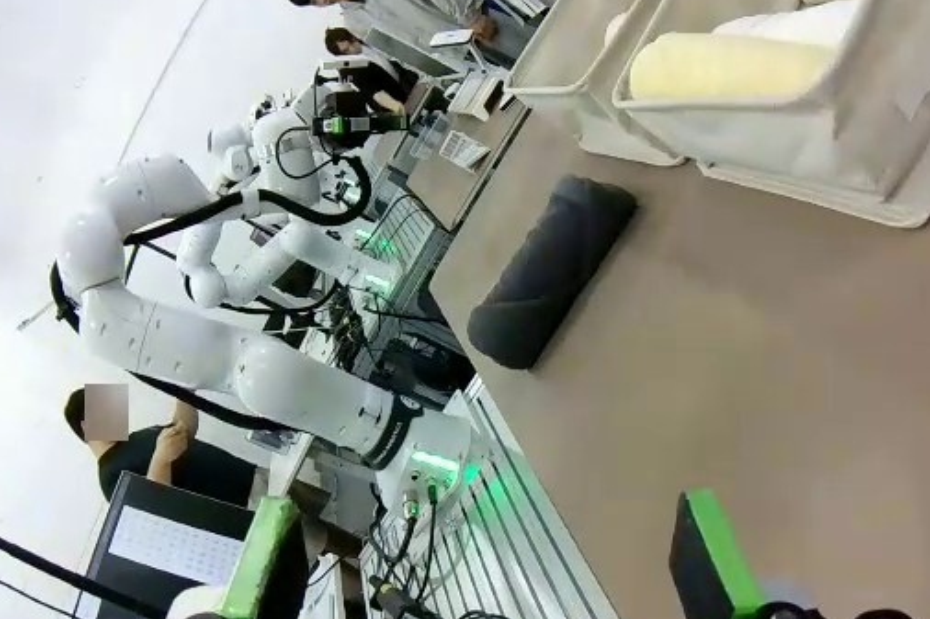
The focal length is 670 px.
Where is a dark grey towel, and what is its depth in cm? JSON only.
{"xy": [587, 213], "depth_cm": 64.4}
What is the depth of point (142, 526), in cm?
114.7
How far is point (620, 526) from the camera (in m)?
0.477
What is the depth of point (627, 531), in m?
0.467
